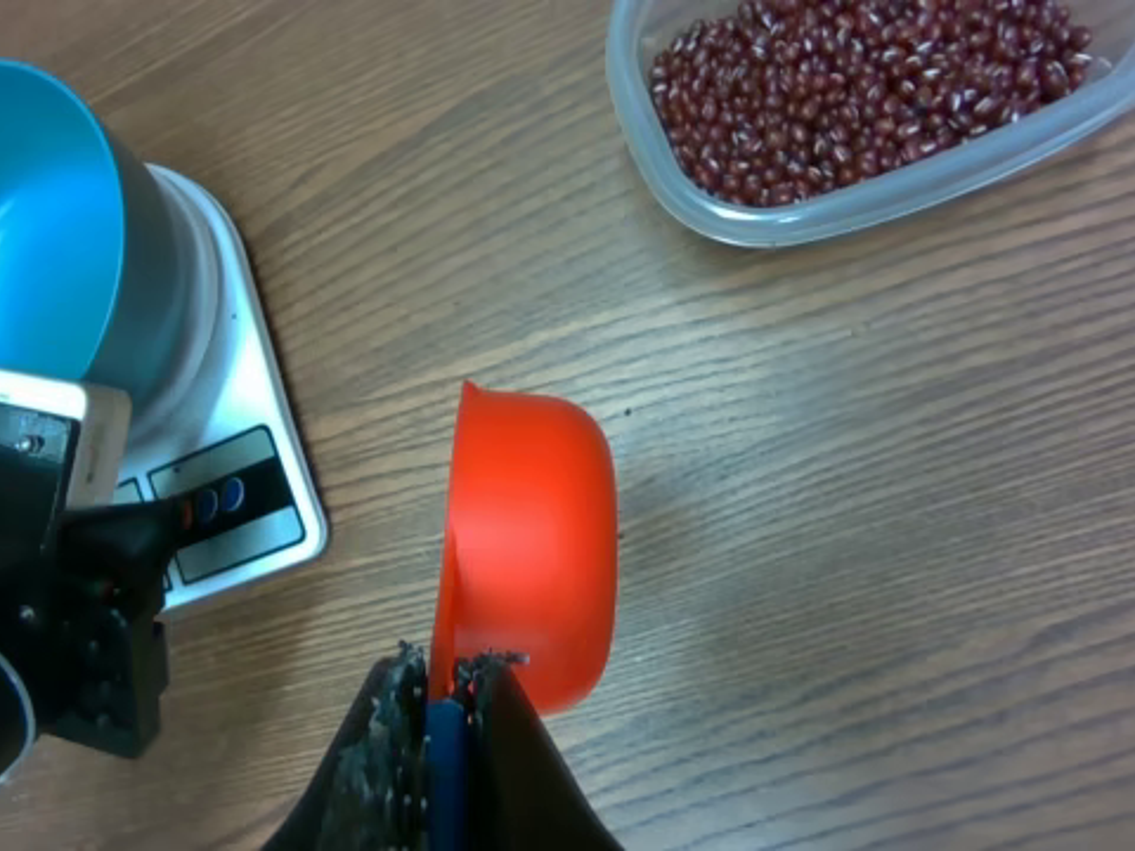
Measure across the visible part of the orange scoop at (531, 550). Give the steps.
Actual size ≈ 3.0 cm
Edge pixels: (445, 541), (617, 560)
Apparent size = √((617 - 445)² + (560 - 541)²) = 173 px
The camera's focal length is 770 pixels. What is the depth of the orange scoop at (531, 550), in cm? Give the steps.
Distance from the camera = focal length × actual size / apparent size = 770 × 3.0 / 173 = 13.4 cm
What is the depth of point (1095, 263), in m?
0.278
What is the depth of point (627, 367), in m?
0.323
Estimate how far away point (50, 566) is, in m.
0.243
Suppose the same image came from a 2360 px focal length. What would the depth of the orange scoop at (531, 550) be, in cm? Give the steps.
Distance from the camera = focal length × actual size / apparent size = 2360 × 3.0 / 173 = 40.9 cm
